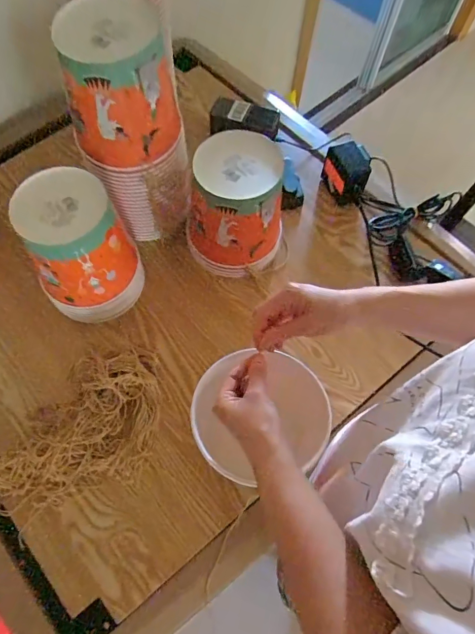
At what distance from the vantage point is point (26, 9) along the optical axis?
1010 mm

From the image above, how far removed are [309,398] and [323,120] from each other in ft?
6.260

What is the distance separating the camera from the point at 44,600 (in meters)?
0.451

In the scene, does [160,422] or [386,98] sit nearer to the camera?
[160,422]

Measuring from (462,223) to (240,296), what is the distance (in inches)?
33.08

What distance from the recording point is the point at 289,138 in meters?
0.840

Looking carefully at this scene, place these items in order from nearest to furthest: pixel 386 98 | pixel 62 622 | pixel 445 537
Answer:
1. pixel 445 537
2. pixel 62 622
3. pixel 386 98

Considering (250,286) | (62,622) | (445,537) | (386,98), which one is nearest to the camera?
(445,537)

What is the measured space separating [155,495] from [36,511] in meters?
0.167

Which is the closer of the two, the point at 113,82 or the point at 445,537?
the point at 445,537

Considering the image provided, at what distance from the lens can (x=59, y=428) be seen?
21.22 inches

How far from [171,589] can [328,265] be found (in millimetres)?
567

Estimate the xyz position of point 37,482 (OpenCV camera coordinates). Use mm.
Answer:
(-281, 233, 504)

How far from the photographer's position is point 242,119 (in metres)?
0.816

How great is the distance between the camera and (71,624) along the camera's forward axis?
441 mm

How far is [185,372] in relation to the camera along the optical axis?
616mm

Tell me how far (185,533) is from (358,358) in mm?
368

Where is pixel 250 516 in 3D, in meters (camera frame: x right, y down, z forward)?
(0.016, 0.272, 0.505)

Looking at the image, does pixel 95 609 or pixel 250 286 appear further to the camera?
pixel 250 286

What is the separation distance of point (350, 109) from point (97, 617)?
2.286 m

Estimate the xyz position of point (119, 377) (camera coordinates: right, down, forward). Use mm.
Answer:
(-176, 93, 562)

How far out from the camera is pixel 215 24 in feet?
3.955

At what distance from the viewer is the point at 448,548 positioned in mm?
228
